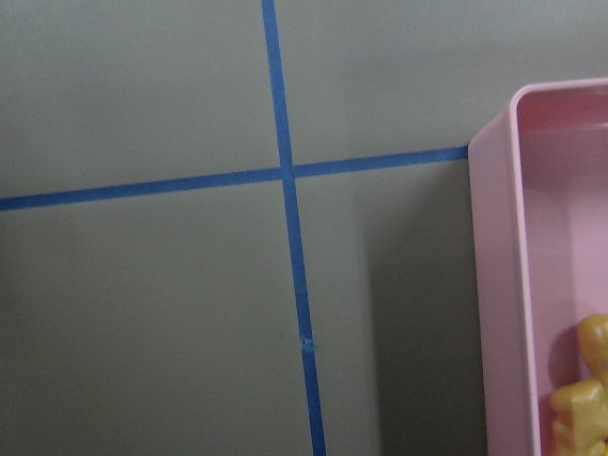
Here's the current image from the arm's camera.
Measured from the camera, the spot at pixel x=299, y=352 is 0.38m away.
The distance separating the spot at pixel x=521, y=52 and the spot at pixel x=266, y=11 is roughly 0.20m.
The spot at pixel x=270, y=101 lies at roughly 0.39m from the camera.
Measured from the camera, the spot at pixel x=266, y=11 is 0.39m away.
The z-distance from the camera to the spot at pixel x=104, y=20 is 0.38m.
